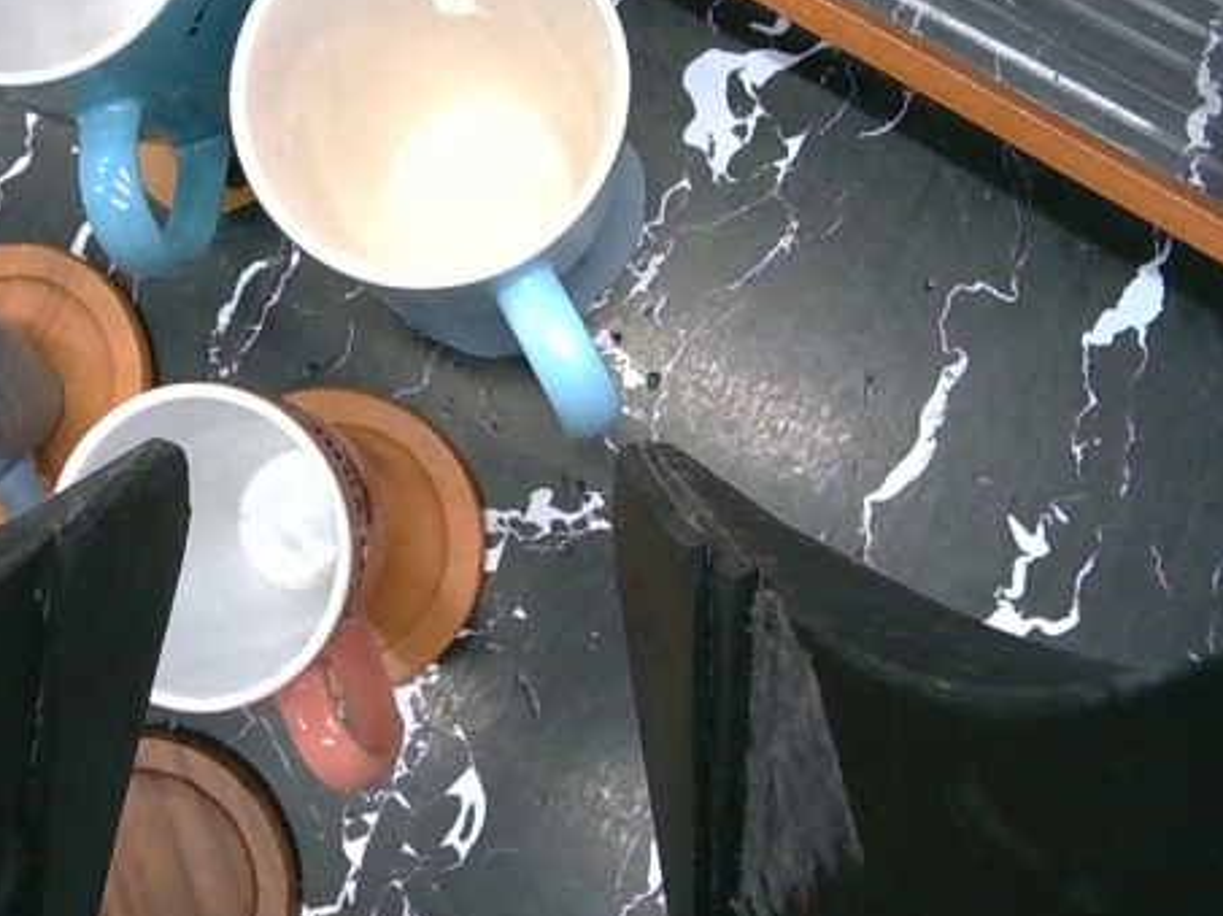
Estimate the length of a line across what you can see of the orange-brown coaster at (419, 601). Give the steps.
Physical size ≈ 7.4 cm
Opposite edges: (365, 395), (454, 638)
Apparent size = √((454 − 365)² + (638 − 395)²) = 259 px
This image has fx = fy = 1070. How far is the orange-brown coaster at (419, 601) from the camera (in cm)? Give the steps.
Distance = focal length × physical size / apparent size = 1070 × 7.4 / 259 = 30.6 cm
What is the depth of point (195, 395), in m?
0.228
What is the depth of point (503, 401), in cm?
31.3
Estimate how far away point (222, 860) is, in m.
0.306
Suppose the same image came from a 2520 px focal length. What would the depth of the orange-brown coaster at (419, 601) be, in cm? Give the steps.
Distance = focal length × physical size / apparent size = 2520 × 7.4 / 259 = 72.0 cm
